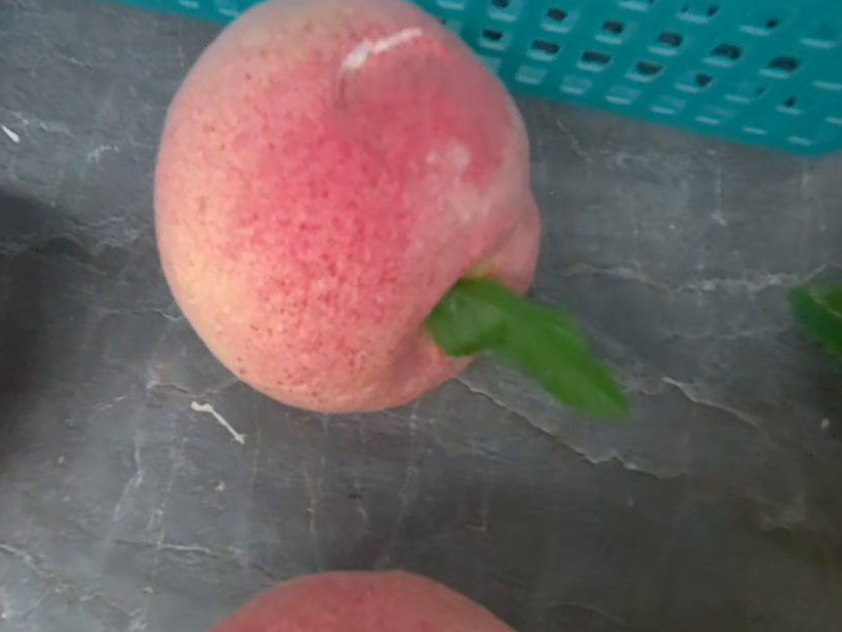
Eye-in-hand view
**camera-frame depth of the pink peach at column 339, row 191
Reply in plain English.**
The depth is 102 mm.

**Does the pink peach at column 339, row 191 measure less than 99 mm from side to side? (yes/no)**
yes

